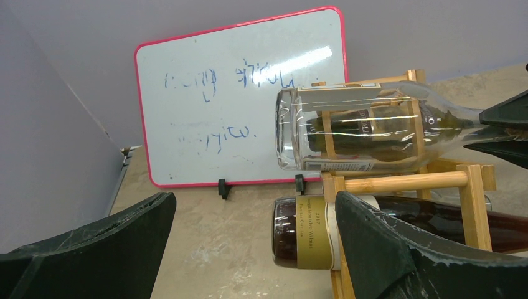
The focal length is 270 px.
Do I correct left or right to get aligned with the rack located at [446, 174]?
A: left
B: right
B

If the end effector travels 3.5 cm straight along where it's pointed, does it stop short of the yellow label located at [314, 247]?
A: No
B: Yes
A

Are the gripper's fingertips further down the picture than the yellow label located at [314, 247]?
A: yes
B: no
B

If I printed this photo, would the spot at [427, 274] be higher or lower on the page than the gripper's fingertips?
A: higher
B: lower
B

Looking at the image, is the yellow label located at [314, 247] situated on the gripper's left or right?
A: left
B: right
B

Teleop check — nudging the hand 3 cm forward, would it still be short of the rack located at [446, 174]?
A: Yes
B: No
A

